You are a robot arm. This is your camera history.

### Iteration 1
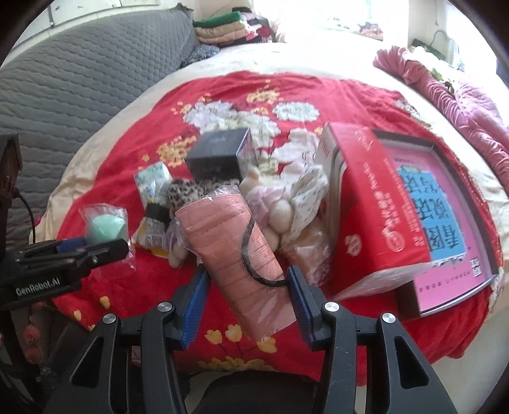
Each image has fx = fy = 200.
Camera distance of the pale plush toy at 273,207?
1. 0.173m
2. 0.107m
1

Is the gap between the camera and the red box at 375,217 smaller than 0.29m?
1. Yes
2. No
1

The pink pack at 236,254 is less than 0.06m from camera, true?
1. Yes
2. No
2


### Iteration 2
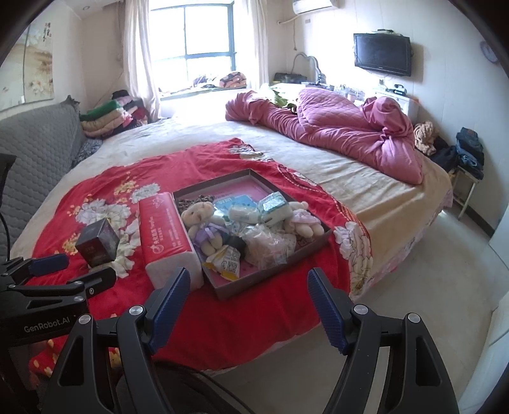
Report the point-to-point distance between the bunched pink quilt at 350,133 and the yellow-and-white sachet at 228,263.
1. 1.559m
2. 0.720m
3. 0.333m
2

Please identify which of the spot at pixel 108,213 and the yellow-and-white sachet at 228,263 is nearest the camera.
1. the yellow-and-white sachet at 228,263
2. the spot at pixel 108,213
1

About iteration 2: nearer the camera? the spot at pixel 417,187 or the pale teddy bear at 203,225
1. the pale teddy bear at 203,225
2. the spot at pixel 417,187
1

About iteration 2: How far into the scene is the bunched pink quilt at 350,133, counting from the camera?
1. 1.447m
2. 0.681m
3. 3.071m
2

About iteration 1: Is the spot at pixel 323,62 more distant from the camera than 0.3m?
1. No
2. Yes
2

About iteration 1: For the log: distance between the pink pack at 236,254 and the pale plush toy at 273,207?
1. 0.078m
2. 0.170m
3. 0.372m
1

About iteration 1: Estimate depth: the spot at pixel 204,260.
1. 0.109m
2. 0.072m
1

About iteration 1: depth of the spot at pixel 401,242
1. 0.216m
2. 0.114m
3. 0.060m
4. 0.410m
2

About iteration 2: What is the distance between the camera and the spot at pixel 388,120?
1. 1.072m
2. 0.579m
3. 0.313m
2

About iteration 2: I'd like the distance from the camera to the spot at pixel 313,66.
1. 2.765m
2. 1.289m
1

